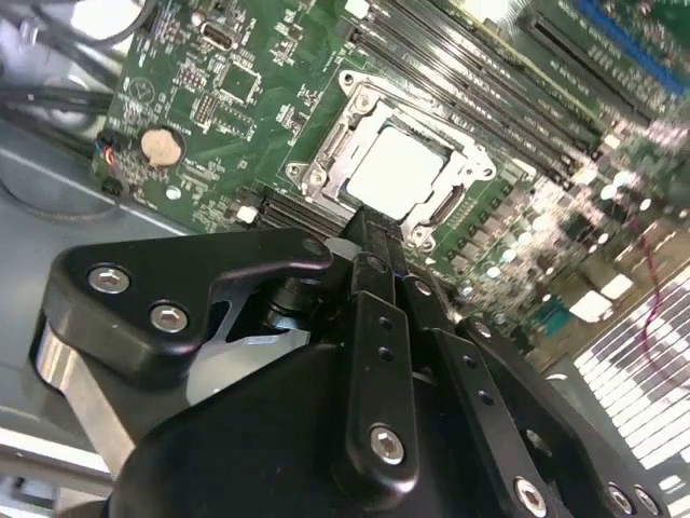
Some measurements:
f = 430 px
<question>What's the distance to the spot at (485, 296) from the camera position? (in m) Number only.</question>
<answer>0.294</answer>
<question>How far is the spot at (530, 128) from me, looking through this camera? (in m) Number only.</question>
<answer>0.231</answer>
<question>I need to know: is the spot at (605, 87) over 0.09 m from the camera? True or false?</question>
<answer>True.</answer>
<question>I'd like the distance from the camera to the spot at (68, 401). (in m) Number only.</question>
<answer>0.077</answer>
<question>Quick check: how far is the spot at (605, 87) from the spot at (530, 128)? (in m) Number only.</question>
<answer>0.040</answer>
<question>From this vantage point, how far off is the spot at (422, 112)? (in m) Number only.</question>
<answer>0.224</answer>
